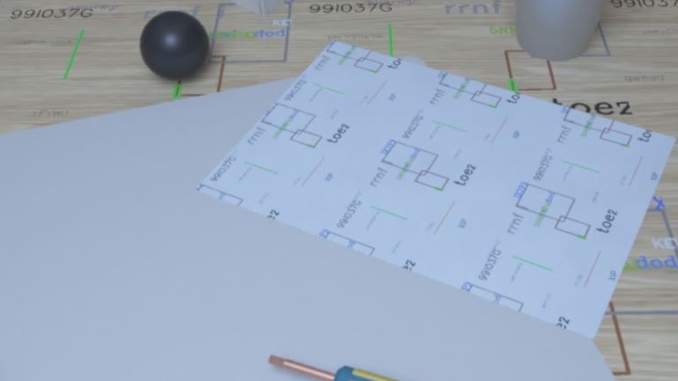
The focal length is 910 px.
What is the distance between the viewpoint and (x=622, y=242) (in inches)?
24.02

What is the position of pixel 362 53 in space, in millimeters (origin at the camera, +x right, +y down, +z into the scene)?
(21, -117, 776)

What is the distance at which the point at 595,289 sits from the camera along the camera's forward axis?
582 millimetres

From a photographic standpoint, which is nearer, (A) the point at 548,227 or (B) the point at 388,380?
(B) the point at 388,380

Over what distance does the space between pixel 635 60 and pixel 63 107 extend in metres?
0.474

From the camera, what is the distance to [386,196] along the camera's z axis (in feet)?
2.132

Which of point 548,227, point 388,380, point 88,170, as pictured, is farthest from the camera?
point 88,170

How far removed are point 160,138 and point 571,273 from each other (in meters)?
0.326

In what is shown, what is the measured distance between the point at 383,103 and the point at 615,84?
0.190 metres

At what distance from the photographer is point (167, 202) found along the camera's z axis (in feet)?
2.143

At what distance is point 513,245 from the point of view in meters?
0.612

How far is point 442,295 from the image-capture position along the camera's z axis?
22.96 inches

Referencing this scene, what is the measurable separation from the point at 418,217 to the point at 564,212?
0.337 feet

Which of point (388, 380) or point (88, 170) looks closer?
point (388, 380)

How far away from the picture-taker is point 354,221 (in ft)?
2.077

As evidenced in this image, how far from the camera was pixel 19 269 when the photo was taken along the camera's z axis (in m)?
0.612

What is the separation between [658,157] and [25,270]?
0.458 m

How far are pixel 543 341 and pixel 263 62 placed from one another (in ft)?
1.156

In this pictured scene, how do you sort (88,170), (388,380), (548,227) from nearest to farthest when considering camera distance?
(388,380), (548,227), (88,170)

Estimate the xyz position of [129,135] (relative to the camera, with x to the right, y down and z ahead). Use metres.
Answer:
(-0.163, -0.043, 0.709)

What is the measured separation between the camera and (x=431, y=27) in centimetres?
80.2

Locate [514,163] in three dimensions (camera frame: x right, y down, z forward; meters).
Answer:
(0.130, -0.020, 0.670)
